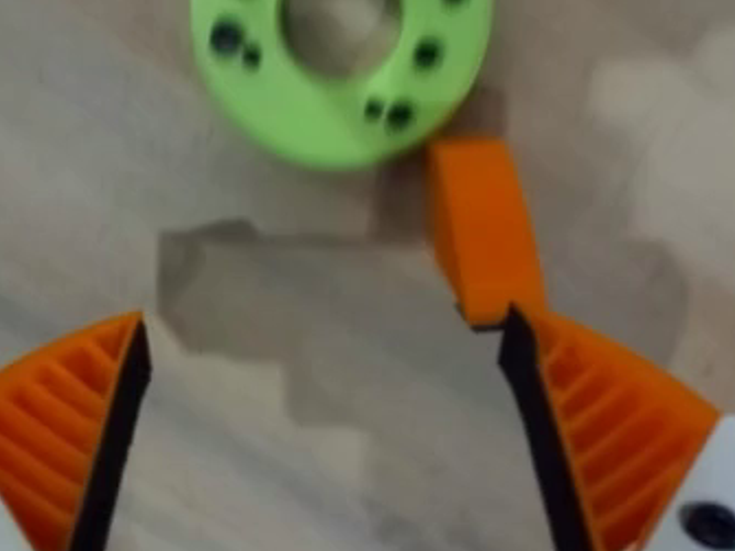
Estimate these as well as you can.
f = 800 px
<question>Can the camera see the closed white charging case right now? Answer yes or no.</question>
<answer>no</answer>
